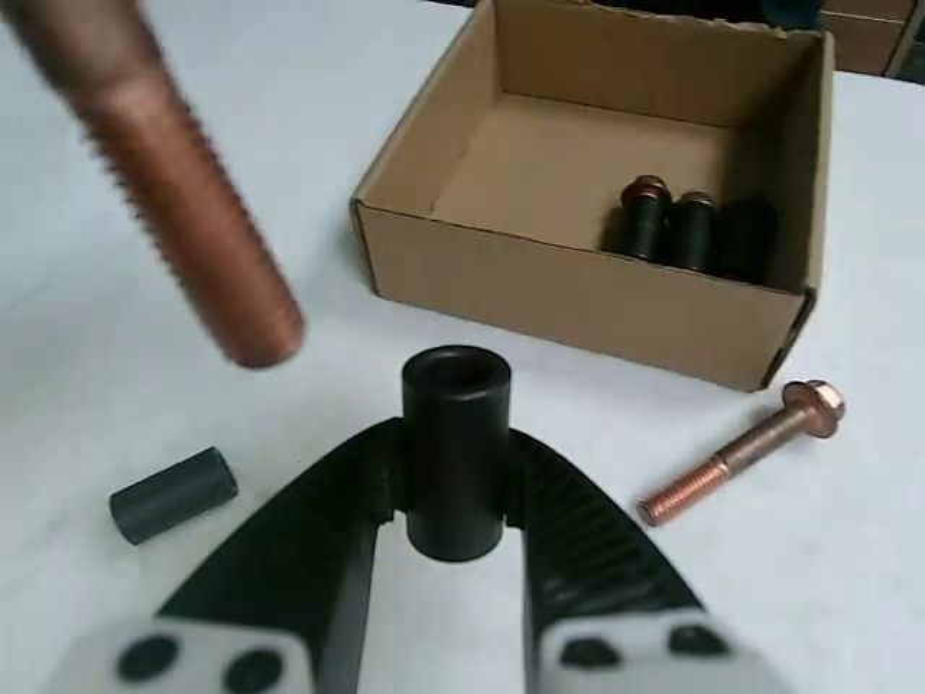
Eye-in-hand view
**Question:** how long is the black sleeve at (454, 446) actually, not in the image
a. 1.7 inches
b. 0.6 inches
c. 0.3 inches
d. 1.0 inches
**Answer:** a

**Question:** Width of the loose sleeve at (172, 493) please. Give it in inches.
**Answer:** 0.7 inches

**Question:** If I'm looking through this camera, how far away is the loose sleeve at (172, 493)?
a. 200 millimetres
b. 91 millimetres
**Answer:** a

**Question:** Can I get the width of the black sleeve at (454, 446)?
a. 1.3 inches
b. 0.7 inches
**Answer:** b

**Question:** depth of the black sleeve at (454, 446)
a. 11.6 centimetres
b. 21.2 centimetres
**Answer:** a

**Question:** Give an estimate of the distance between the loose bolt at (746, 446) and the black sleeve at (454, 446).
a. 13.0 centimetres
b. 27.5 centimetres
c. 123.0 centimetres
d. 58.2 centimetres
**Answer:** a

